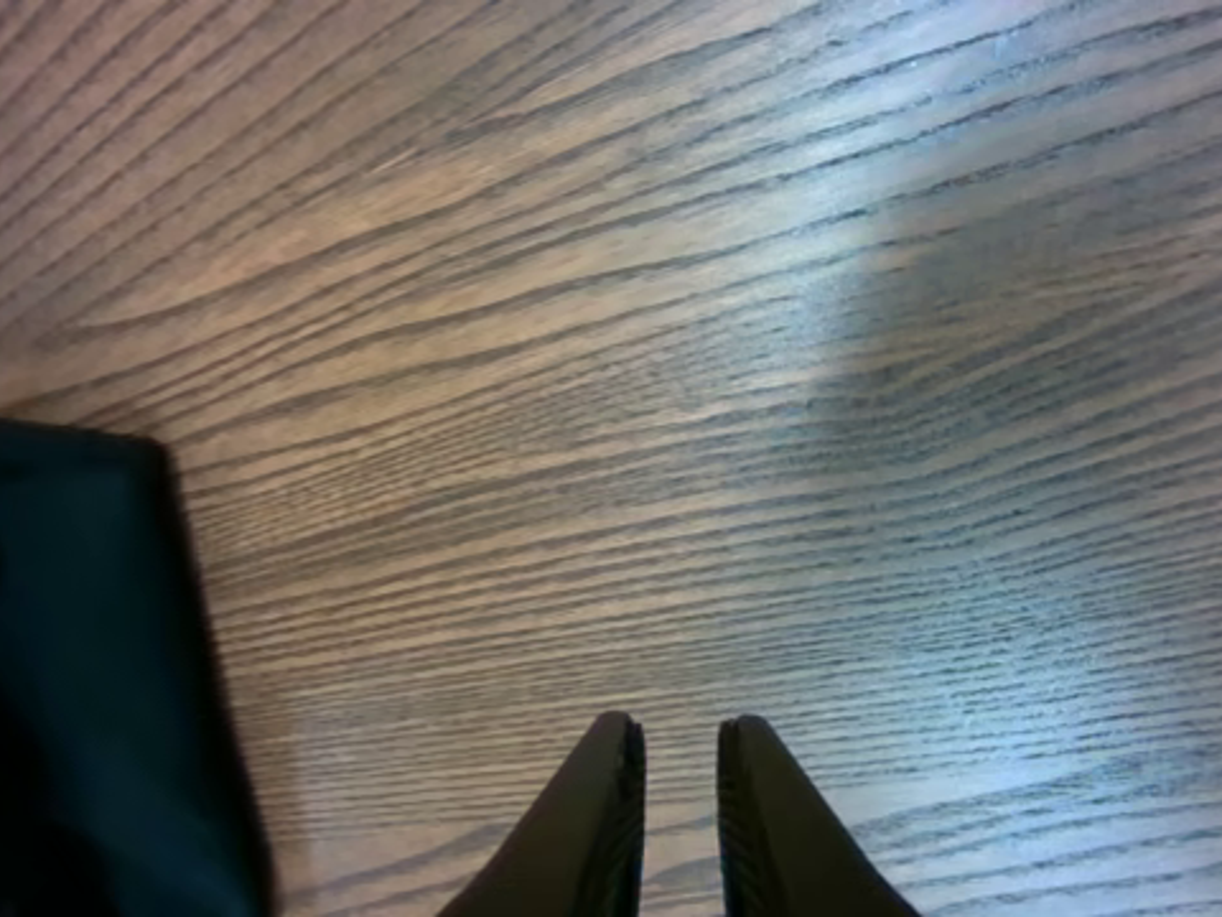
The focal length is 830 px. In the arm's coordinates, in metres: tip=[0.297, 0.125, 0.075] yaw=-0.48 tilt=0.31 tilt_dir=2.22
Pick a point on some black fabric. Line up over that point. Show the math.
Black fabric: at (59, 788)
Where the gripper would land: (791, 507)
Error right in the image ≈ -0.205 m
Error up in the image ≈ -0.102 m
Image right, in the arm's axes = (cos(yaw), sin(yaw)) = (cos(-0.48), sin(-0.48)) = (0.887, -0.462)
Image up, in the arm's axes = (-sin(yaw), cos(yaw)) = (0.462, 0.887)
Move = error right · image right + error up · image up = -0.205 · (0.887, -0.462) + (-0.102) · (0.462, 0.887) = (-0.229, 0.004) m
Goal = tip + move = (0.297, 0.125) + (-0.229, 0.004) = (0.068, 0.129) m
Length of the move = √((-0.229)² + 0.004²) = 0.229 m
Lined up before moving (within 0.02 m)? 0.229 ≥ 0.02, so no
